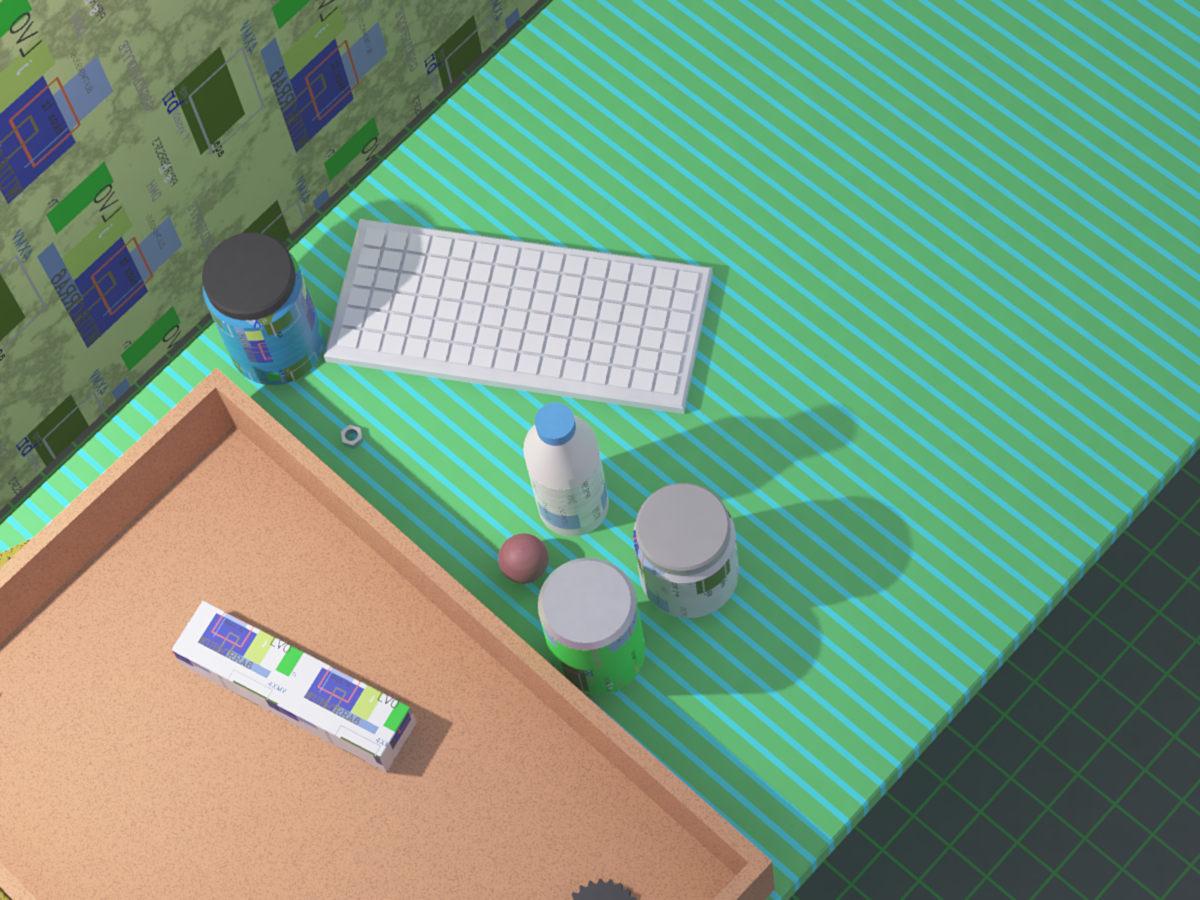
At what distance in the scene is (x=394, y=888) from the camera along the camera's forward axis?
2.158 m

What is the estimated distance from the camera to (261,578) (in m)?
2.272

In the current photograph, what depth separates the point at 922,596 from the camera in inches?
87.63

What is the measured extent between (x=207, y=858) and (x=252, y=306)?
0.429m

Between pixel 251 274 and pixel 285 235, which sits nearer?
pixel 251 274

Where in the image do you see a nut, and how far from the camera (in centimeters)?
[354,442], 231.1 centimeters

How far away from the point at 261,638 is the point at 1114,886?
954 mm

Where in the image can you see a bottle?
[566, 471]

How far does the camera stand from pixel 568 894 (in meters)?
2.145

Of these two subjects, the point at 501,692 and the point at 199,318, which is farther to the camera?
the point at 199,318

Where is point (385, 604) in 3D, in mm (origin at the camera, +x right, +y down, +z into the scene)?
(-170, 122, 2254)

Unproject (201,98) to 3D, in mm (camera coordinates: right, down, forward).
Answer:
(-389, -343, 2783)

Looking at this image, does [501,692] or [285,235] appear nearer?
[501,692]

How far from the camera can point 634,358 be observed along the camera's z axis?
91.17 inches

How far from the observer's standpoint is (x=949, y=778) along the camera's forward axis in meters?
2.784

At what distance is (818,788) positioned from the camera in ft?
7.115

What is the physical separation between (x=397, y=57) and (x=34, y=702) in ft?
3.363

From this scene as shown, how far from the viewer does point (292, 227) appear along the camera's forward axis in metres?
3.088

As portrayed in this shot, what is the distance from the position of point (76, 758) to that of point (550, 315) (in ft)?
1.711
